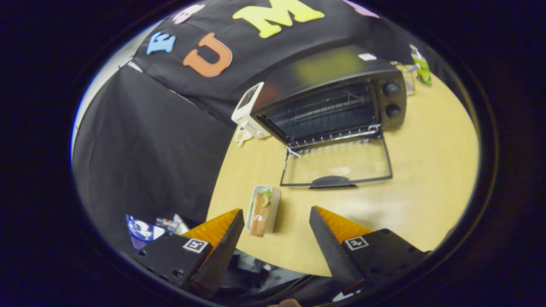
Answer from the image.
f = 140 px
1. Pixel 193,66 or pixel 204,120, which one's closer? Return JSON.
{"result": "pixel 193,66"}
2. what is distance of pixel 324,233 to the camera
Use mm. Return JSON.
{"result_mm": 90}
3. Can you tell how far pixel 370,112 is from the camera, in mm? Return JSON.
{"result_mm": 279}
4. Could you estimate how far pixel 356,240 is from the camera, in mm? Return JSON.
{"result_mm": 61}
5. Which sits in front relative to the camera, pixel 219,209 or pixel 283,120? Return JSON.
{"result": "pixel 283,120"}
